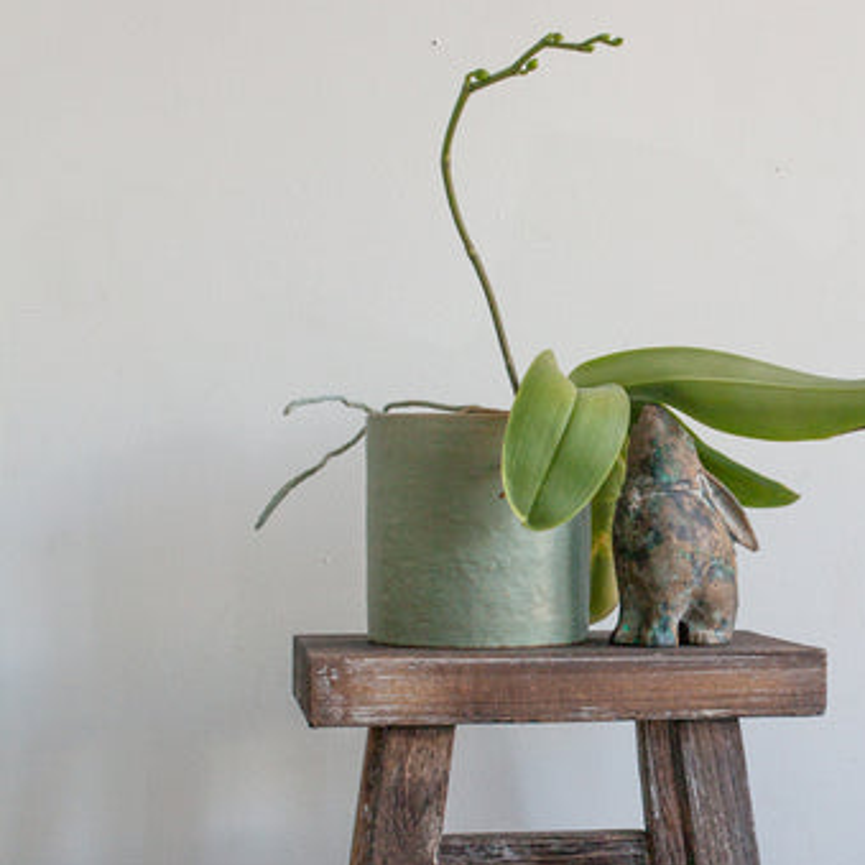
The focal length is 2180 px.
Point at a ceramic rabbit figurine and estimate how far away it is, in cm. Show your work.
Position in the image: (674, 542)
Edge pixels: (664, 409), (682, 641)
Span in pixels = √((682 − 664)² + (641 − 409)²) = 233 px
Real span ≈ 13.3 cm
Distance from the camera = focal length × real span / span in pixels = 2180 × 13.3 / 233 = 124.4 cm
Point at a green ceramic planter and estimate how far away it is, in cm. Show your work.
Position in the image: (463, 542)
Edge pixels: (371, 419), (539, 644)
Span in pixels = √((539 − 371)² + (644 − 419)²) = 281 px
Real span ≈ 15.8 cm
Distance from the camera = focal length × real span / span in pixels = 2180 × 15.8 / 281 = 122.6 cm
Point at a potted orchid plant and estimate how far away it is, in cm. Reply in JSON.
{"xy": [557, 463], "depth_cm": 114.9}
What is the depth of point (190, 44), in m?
1.480
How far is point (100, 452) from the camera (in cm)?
148.4
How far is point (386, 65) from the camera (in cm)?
149.1
